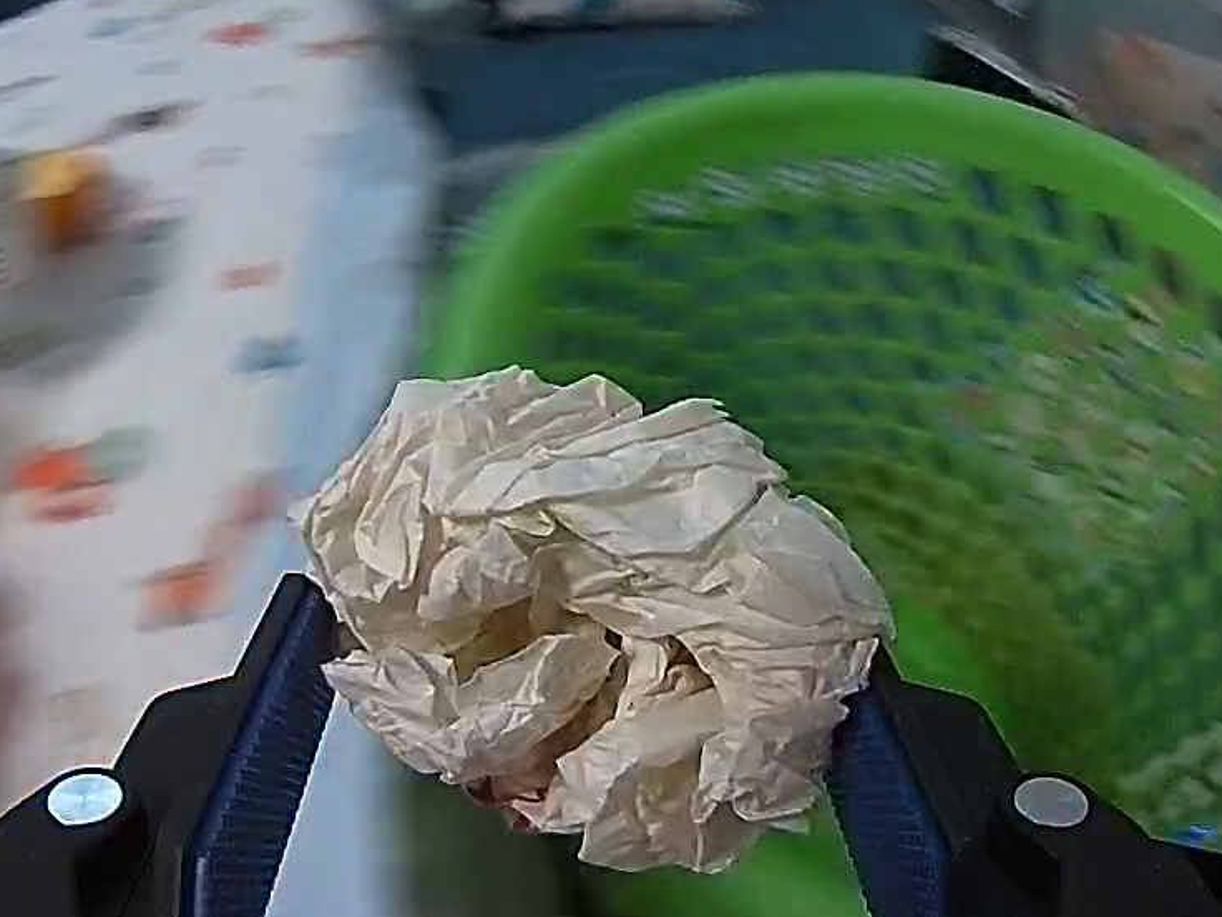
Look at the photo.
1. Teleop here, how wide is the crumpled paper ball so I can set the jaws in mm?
57 mm
